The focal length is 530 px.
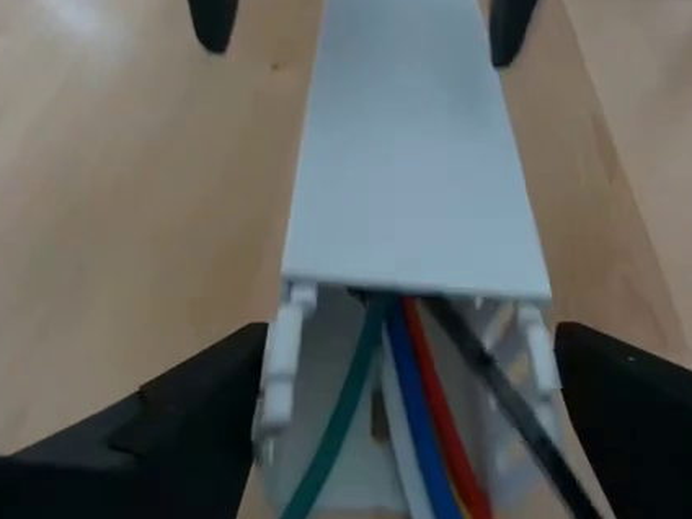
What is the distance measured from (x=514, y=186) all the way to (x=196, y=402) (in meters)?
0.072

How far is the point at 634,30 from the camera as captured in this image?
28.0 centimetres

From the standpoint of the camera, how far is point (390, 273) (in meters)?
0.089

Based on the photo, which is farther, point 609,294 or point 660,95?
point 660,95

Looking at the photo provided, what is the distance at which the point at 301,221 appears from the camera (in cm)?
9.5

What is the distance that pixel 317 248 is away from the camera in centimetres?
9.2

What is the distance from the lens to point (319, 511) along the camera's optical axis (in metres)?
0.115

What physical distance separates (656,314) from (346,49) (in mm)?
118

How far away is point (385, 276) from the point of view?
8.9cm

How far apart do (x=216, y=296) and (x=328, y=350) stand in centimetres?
3.5

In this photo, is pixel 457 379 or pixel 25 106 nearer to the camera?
pixel 457 379

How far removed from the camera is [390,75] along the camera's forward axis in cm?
12.7

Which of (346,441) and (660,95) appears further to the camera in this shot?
(660,95)

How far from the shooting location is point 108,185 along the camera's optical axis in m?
0.169

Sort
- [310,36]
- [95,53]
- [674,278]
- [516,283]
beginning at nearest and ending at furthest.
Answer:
[516,283]
[674,278]
[95,53]
[310,36]

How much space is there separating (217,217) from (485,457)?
103 millimetres

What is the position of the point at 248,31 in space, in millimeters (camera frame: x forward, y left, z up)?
(236, 43, 101)

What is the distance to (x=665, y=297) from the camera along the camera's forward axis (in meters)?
0.158

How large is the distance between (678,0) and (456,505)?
344 mm

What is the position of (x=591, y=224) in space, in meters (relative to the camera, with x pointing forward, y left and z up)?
(0.177, -0.084, 0.012)

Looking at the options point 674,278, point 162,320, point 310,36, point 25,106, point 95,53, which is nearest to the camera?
point 162,320

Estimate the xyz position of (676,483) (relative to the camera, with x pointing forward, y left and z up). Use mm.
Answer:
(71, -46, -31)

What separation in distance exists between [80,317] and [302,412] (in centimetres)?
6.3
